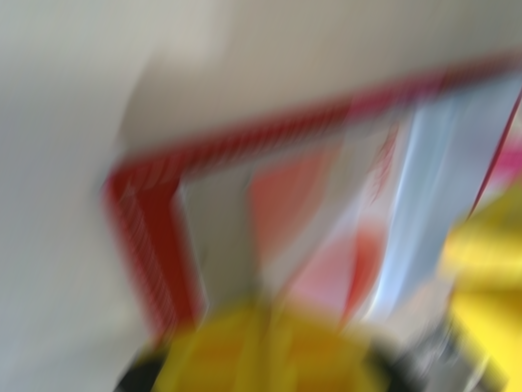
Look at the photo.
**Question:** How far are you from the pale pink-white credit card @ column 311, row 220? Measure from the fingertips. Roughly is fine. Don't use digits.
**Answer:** thirty-one millimetres

